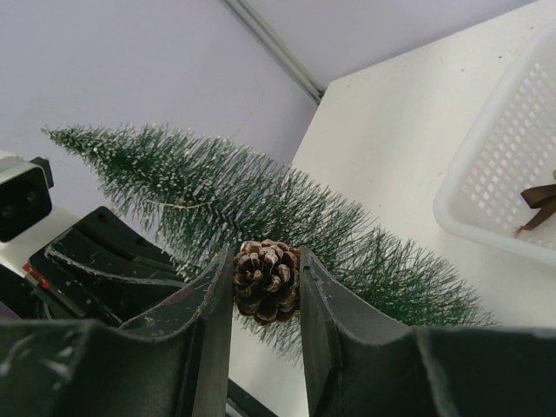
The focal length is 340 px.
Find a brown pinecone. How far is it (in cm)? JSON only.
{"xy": [267, 264], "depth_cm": 13.8}
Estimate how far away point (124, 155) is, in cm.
19.2
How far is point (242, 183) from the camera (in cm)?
19.8
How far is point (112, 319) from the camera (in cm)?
22.6
